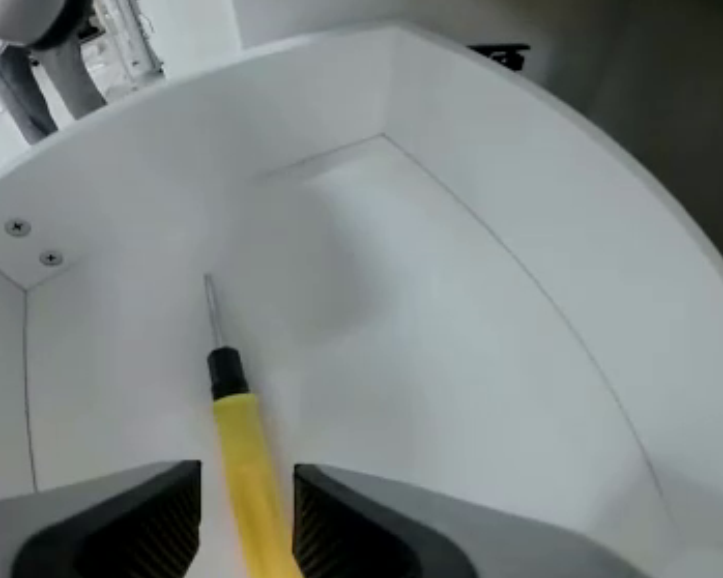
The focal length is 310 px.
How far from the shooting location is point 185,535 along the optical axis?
73 mm

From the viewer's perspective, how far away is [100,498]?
49 mm

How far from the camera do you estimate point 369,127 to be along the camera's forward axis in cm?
22.0

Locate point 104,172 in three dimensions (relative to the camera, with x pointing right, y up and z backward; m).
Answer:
(-0.131, 0.068, -0.125)

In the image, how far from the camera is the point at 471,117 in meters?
0.161

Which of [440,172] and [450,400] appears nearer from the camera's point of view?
[450,400]

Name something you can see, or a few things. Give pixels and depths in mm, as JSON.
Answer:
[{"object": "yellow-handled screwdriver", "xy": [249, 483], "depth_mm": 105}, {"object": "open white drawer", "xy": [483, 349], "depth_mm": 158}]

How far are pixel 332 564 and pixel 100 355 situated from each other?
0.151 m

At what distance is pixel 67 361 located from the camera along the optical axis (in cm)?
11.9

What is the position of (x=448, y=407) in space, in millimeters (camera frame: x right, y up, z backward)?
(41, -52, -142)

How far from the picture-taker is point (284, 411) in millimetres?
132

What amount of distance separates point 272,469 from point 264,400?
0.031 metres

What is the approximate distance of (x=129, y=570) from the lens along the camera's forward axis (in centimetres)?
4.3

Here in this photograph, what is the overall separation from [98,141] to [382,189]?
0.169 metres

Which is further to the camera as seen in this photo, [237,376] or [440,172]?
[440,172]

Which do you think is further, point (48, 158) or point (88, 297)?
point (88, 297)

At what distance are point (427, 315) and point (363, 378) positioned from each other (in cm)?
4.6

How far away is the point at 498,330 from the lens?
0.164m
